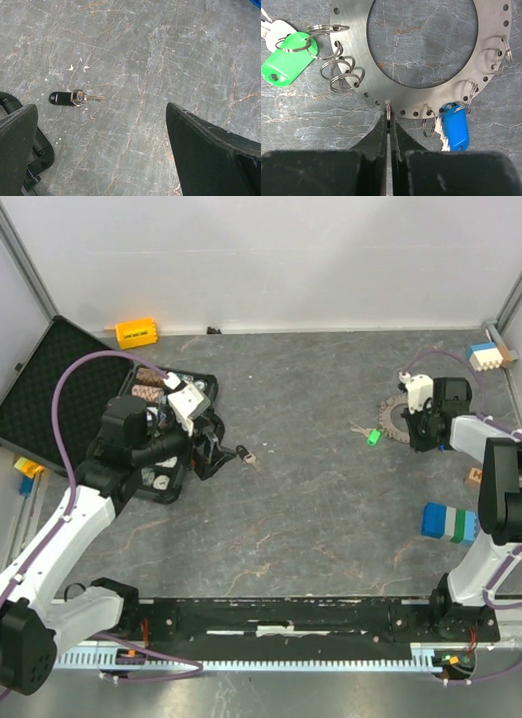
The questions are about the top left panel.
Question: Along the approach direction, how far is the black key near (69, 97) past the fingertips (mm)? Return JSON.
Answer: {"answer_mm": 127}

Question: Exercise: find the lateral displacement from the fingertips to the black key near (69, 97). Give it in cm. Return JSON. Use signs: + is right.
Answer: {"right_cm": -5.1}

